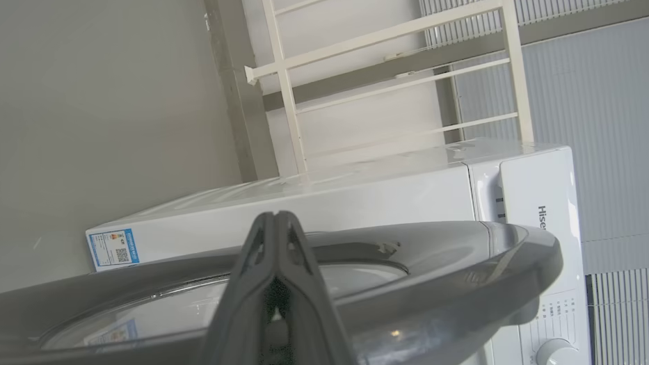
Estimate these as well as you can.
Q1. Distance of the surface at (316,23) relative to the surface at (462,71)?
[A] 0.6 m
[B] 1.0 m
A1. A

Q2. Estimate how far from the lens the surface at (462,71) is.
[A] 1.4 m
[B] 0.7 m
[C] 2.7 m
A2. A

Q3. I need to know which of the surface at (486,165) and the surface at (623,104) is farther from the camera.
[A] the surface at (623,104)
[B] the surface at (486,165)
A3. A

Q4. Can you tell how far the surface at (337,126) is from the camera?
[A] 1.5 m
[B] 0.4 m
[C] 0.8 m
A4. A

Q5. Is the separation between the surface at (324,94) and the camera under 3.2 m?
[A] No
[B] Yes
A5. B

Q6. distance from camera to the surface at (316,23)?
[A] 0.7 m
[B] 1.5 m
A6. B

